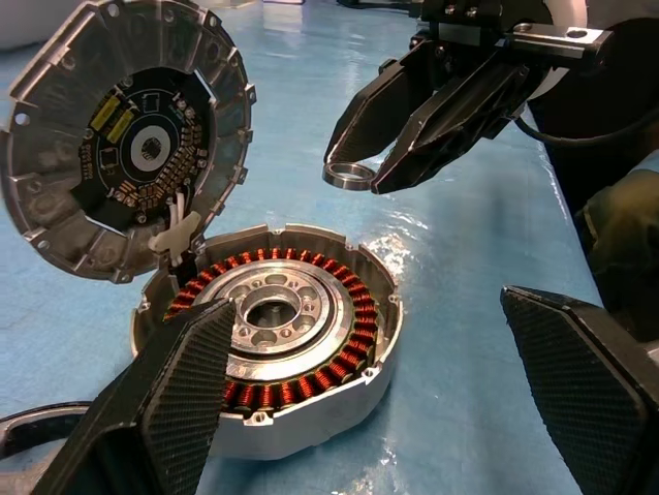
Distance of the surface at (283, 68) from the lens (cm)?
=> around 47.9 cm
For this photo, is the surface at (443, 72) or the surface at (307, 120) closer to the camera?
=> the surface at (443, 72)
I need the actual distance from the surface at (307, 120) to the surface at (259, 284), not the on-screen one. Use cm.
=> around 24.3 cm
